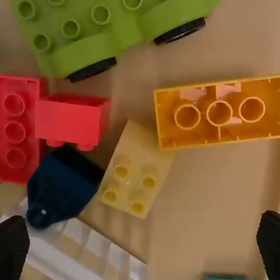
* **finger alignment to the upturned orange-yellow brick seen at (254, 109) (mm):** right 58; up 26
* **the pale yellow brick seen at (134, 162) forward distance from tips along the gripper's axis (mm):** 51
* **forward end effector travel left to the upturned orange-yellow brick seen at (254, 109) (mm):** 55
